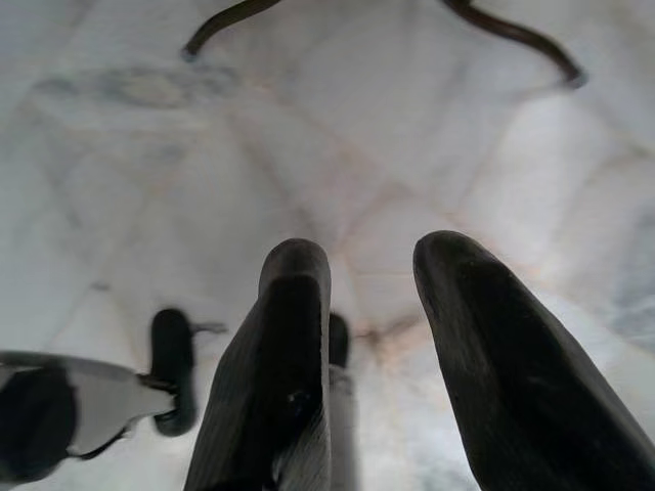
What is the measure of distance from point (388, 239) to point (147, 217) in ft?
1.318

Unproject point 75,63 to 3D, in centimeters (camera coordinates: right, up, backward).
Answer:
(-49.4, 35.0, -80.3)

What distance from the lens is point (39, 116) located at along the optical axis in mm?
804

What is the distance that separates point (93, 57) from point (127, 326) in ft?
1.725

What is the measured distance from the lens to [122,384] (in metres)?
0.447

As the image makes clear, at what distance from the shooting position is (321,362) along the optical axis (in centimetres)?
6.6

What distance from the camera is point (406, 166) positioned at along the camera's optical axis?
64.7 centimetres

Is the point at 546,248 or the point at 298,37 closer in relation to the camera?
the point at 546,248

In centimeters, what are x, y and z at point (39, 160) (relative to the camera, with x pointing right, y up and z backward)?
(-54.9, 15.7, -78.3)

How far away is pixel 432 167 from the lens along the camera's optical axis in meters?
0.643

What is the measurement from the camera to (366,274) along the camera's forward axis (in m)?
0.636

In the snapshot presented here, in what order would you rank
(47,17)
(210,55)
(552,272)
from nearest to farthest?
1. (552,272)
2. (210,55)
3. (47,17)

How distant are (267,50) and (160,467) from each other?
27.87 inches

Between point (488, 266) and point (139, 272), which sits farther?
point (139, 272)

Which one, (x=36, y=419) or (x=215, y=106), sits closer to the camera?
(x=36, y=419)

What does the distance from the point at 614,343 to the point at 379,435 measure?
14.55 inches

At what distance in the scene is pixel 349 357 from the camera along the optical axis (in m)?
0.628

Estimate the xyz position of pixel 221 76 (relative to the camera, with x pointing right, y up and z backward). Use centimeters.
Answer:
(-18.1, 28.5, -70.3)

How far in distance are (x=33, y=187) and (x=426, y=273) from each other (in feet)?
2.931

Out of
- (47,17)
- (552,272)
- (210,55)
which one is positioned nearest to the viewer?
(552,272)

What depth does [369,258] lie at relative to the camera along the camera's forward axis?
63.8 centimetres

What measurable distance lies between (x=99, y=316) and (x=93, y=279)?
0.063 metres

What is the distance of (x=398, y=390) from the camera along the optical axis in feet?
2.016
